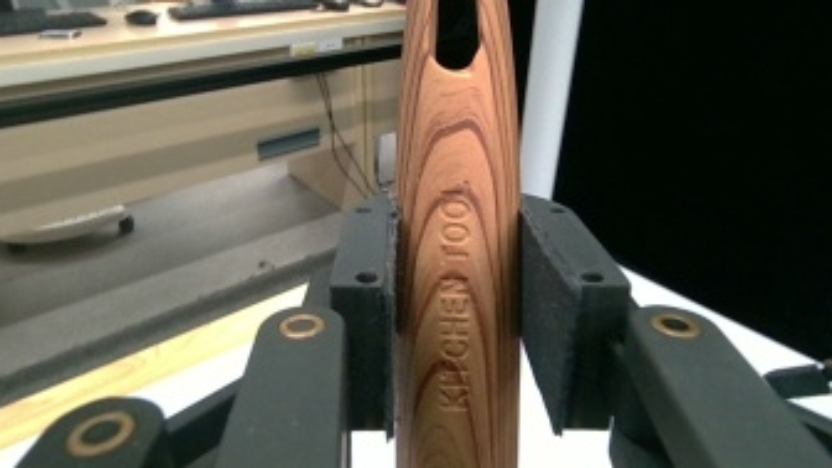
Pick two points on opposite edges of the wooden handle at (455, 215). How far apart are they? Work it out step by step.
Real size ~ 2.0 cm
Edge pixels: (402, 215), (516, 215)
Apparent size = 516 - 402 = 114 px
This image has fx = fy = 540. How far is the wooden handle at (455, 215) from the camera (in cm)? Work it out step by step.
Distance = focal length * real size / apparent size = 540 * 2.0 / 114 = 9.5 cm
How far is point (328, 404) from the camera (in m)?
0.06
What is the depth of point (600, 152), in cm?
119.9
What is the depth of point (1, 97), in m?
1.16
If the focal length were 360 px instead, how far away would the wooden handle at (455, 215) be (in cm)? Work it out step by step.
Distance = focal length * real size / apparent size = 360 * 2.0 / 114 = 6.3 cm
